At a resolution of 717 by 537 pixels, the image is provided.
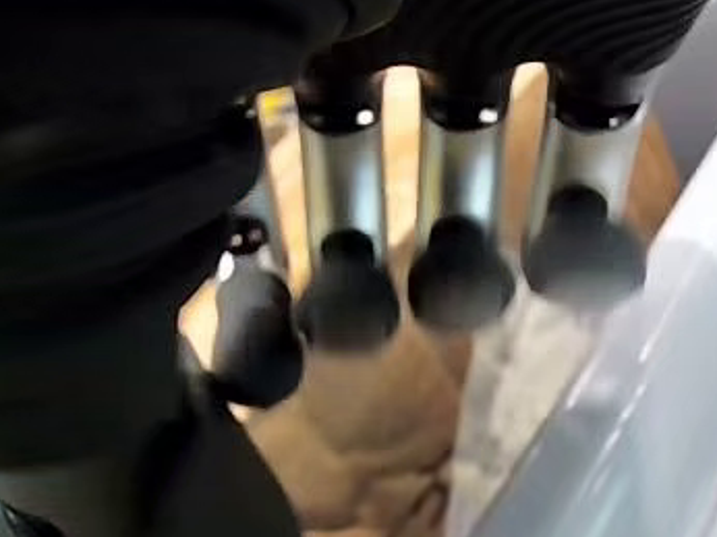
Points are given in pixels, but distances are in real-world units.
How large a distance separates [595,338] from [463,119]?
0.186ft

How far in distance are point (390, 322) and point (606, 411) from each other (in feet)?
0.152

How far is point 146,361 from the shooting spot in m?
0.068

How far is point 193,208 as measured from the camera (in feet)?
0.196

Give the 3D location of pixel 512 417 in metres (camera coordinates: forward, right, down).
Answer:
(0.147, 0.037, 0.036)

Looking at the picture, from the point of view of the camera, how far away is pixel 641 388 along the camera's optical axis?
0.119 meters

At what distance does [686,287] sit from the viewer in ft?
0.422

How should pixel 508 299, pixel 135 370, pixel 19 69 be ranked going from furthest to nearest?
pixel 508 299 > pixel 135 370 > pixel 19 69

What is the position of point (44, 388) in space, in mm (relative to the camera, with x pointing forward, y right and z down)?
(64, -32, 13)

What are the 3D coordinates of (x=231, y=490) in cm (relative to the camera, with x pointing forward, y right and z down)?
(8.0, -1.7, 2.9)

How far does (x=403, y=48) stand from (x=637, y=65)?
0.034m

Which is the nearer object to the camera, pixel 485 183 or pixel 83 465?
pixel 83 465

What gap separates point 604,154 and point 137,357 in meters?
0.080

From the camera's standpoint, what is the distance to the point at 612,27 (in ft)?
0.270

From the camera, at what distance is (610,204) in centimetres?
11.0

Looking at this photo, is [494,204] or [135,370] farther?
[494,204]

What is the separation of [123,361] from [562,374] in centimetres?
9.8

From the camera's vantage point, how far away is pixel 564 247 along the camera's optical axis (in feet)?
0.345

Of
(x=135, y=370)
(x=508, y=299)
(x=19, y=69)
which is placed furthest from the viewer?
(x=508, y=299)

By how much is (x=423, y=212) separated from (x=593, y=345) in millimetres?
46

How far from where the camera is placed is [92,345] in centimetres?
6.3

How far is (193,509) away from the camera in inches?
2.92

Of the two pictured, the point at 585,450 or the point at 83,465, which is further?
the point at 585,450
